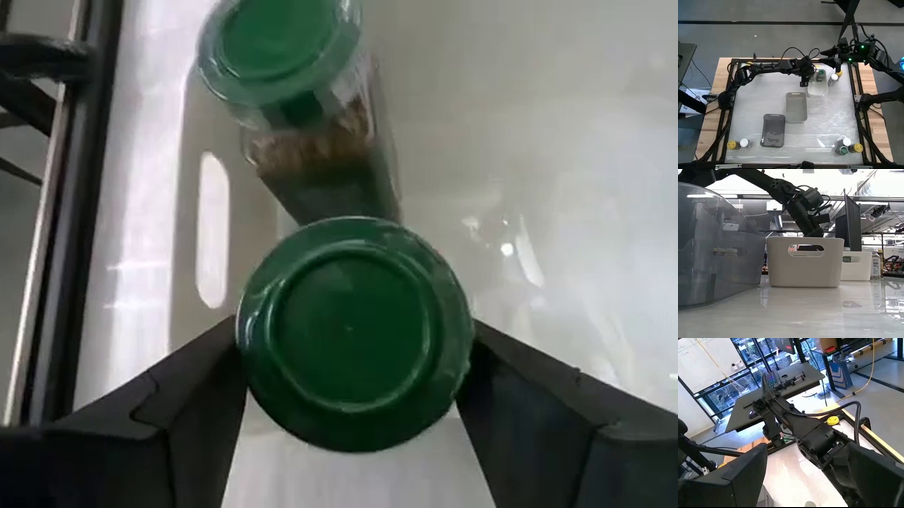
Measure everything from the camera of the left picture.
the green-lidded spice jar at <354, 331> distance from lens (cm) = 8
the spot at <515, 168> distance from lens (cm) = 20
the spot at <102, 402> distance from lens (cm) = 6
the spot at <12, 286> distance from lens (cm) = 121
